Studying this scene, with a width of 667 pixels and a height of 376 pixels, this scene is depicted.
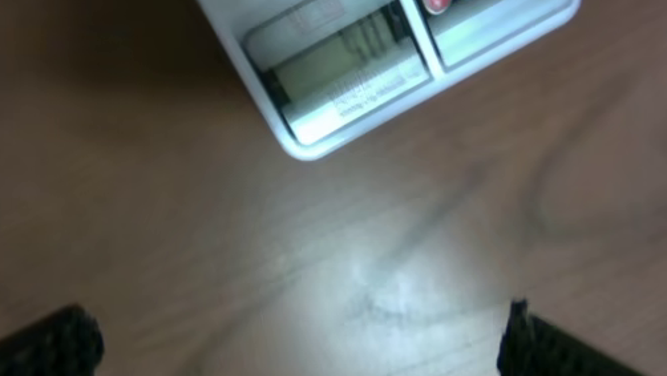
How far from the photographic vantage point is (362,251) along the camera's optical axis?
8.78 inches

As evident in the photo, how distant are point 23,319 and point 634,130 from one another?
1.068 ft

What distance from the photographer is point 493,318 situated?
0.24 metres

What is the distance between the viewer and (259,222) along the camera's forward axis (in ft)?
0.70

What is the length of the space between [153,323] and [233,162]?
0.09 meters

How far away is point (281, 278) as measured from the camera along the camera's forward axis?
8.62 inches

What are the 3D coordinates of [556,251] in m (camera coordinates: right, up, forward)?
(0.119, -0.034, 0.239)

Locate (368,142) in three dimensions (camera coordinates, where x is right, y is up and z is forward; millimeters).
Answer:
(17, 22, 214)

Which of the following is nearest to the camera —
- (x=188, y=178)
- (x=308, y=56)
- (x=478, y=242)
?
(x=308, y=56)

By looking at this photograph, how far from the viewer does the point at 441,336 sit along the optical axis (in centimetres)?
23.9

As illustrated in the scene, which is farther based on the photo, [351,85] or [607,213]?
[607,213]

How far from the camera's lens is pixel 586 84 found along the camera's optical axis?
225mm

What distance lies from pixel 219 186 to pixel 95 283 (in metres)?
0.08

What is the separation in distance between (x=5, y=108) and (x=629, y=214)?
31.7cm

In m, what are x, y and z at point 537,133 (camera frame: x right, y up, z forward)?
(0.103, 0.028, 0.226)

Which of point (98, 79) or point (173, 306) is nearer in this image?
point (98, 79)

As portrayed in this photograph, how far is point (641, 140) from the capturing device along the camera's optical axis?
0.23m

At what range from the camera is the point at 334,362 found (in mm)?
232

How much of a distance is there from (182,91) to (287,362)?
14.8 centimetres

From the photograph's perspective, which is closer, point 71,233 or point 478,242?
point 71,233

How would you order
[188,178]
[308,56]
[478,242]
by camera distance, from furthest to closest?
[478,242], [188,178], [308,56]

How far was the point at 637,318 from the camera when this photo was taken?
0.834ft
